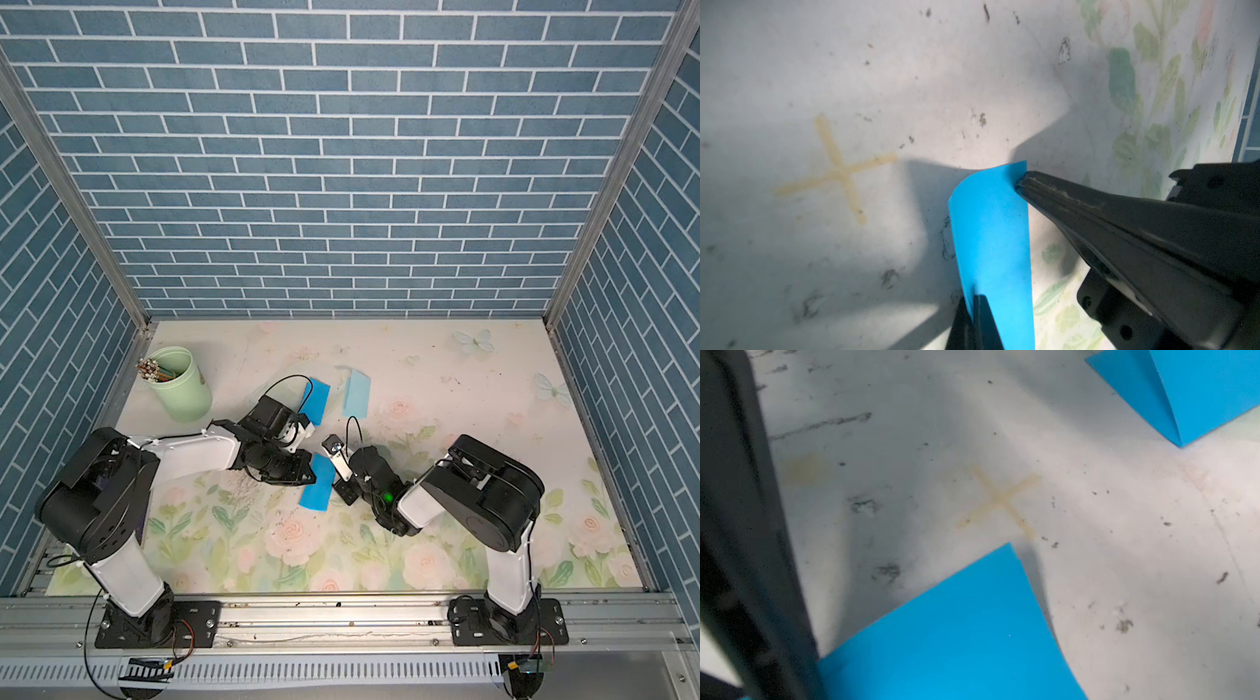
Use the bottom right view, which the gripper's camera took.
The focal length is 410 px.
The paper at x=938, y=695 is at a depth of 10.7cm.
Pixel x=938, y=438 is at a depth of 15.2cm.
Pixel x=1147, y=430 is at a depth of 14.9cm.
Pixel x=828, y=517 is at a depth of 13.8cm.
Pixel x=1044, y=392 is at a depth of 16.1cm.
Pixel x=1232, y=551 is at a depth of 12.1cm.
